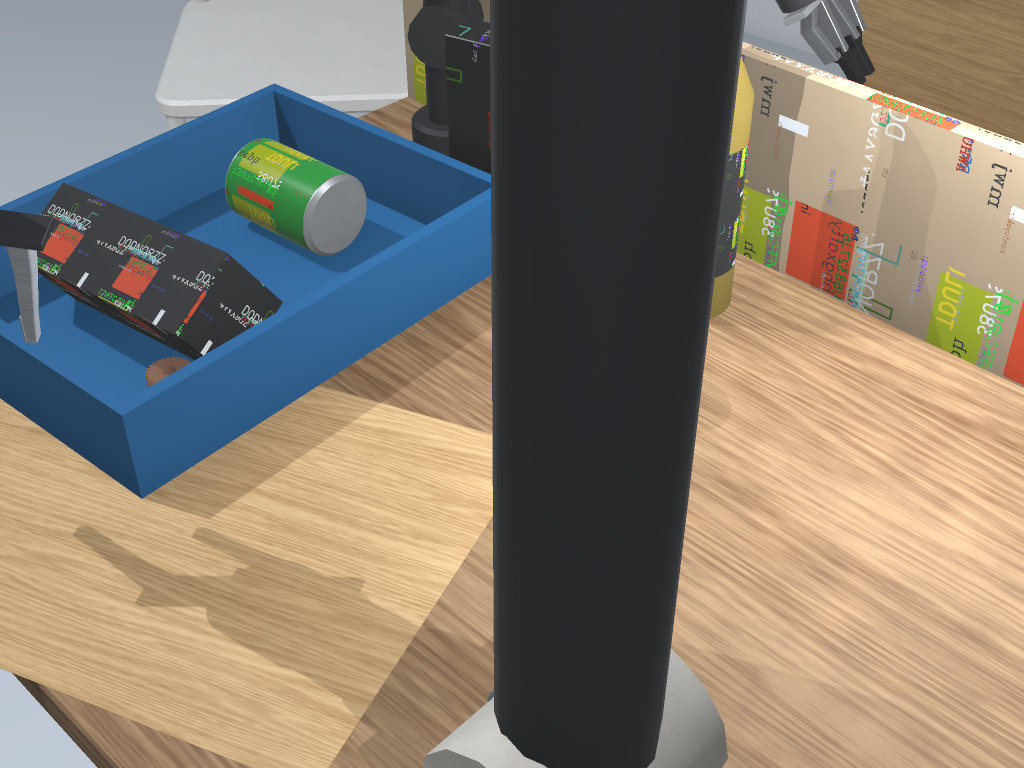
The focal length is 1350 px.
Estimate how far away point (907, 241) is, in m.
1.061
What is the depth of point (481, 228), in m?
1.120
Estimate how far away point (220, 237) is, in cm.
120.2
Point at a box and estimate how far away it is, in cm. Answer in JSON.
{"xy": [149, 275], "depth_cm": 99.0}
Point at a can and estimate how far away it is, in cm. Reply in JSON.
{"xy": [296, 196], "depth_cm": 113.5}
